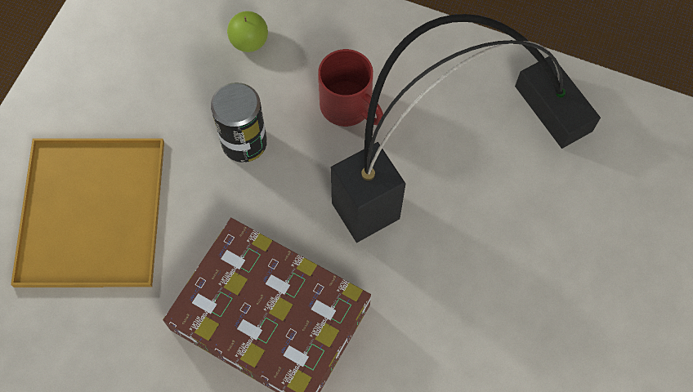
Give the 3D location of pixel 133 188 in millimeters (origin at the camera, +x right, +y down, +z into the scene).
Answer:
(-302, -11, 1256)

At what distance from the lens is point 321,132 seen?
1294 mm

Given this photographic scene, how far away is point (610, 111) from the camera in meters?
1.31

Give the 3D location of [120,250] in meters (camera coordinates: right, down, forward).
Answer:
(-0.311, 0.075, 1.220)

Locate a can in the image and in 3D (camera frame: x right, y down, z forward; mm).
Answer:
(239, 122), at (-140, -97, 1164)

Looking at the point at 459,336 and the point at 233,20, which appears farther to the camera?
the point at 233,20

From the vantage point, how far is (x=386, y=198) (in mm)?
1131

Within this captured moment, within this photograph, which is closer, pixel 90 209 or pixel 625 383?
pixel 625 383

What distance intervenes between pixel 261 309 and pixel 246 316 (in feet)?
0.07

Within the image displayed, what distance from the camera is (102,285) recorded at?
119.5cm

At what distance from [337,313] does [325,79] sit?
14.00 inches

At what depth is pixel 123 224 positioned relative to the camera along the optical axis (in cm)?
123.5

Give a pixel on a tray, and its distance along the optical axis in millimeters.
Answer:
[89,214], 1241 millimeters

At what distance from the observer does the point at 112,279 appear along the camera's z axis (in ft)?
3.95

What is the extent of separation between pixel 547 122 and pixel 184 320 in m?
0.58

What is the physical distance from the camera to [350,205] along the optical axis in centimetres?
114.1

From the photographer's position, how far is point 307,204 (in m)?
1.25

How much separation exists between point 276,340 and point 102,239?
29.8cm

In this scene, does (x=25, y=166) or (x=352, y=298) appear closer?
(x=352, y=298)
